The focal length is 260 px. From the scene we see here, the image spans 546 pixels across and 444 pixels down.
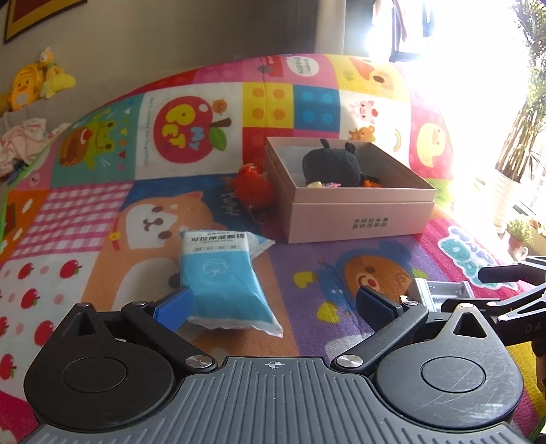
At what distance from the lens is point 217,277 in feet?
0.585

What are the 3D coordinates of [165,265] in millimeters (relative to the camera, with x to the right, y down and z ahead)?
(-111, 41, 244)

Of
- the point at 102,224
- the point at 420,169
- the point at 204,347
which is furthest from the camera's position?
the point at 420,169

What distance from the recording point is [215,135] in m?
0.439

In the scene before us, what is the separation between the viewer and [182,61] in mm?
1001

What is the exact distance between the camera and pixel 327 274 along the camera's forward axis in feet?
0.817

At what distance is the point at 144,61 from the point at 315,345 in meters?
1.350

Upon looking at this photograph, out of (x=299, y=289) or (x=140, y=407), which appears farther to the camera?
(x=299, y=289)

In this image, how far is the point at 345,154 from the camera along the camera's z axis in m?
0.356

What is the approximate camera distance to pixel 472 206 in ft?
1.577

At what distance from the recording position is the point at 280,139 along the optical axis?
0.403 m

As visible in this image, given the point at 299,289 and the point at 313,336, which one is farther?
the point at 299,289

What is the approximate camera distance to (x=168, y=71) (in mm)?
923

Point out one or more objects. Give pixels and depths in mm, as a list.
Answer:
- red plush [254,186]: 309 mm
- pink box [347,212]: 266 mm
- bright patchwork play mat [102,218]: 304 mm

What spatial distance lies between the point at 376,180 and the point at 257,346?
1.109 feet

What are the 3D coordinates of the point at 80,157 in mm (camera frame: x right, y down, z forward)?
(-371, -130, 372)

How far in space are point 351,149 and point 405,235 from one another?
152mm

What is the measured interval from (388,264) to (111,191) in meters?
0.433
